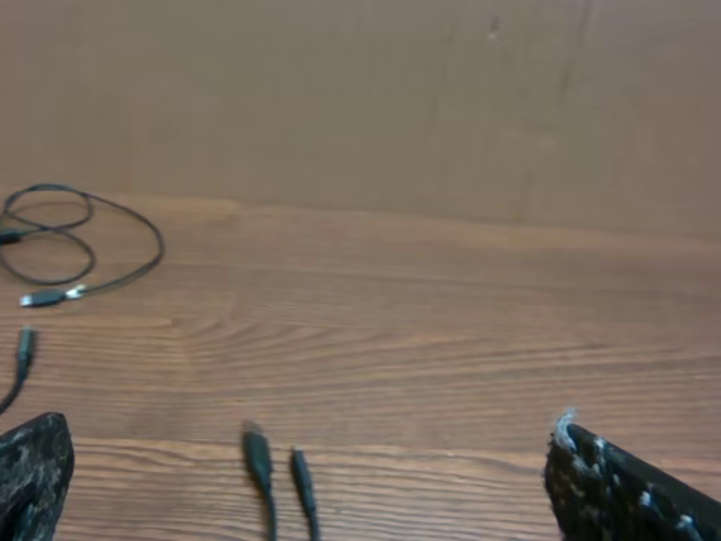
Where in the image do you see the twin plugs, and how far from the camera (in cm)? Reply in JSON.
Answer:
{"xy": [257, 447], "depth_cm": 28.3}

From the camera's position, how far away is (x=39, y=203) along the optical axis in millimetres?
528

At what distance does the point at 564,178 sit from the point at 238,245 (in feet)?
1.391

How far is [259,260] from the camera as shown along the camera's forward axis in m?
0.487

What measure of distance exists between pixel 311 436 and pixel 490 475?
0.367ft

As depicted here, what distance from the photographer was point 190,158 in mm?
578

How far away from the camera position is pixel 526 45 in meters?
0.563

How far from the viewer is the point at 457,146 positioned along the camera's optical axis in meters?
0.611

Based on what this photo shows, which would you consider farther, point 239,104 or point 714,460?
point 239,104

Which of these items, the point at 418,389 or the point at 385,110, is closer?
the point at 418,389

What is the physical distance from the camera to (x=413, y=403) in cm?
34.7

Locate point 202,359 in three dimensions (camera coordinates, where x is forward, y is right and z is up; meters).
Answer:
(0.351, -0.117, -0.066)

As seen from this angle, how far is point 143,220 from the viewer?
0.527 metres

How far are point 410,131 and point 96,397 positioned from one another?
448mm

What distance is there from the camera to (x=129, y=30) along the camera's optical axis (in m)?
0.502

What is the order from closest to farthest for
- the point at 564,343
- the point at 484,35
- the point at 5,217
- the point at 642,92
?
the point at 564,343 → the point at 5,217 → the point at 484,35 → the point at 642,92

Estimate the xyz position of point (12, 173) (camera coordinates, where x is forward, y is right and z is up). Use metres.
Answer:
(0.560, -0.427, 0.119)

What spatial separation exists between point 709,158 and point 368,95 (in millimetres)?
448
